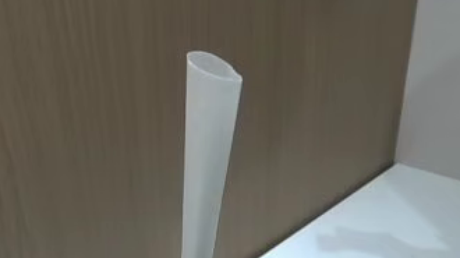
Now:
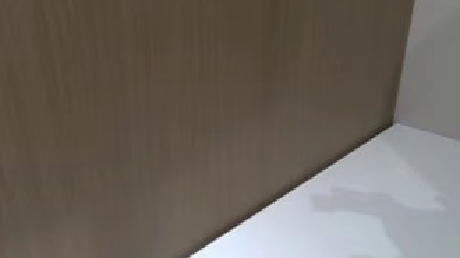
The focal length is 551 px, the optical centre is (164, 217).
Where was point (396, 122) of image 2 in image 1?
[397, 161]
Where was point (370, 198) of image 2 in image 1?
[374, 238]
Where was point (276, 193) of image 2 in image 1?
[283, 233]
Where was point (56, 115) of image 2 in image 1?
[75, 168]
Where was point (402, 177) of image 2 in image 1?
[404, 216]
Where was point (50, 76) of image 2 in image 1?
[70, 132]
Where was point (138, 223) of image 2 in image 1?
out of view
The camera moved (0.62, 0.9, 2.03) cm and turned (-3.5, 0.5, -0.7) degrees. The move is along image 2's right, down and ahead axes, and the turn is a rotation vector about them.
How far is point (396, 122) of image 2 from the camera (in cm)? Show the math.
In image 1: (397, 161)
Lens distortion: small
With the camera's turn undone = (397, 161) rotated by (3.5, -0.5, 0.7) degrees = (394, 130)
Parallax in y = 130 - 122 = 8 px, too small to triangulate
Depth ≈ 75.6 cm
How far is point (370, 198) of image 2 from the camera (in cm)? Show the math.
In image 1: (374, 238)
Lens distortion: small
With the camera's turn undone = (374, 238) rotated by (3.5, -0.5, 0.7) degrees = (368, 207)
Parallax in y = 207 - 198 = 9 px, too small to triangulate
Depth ≈ 60.3 cm
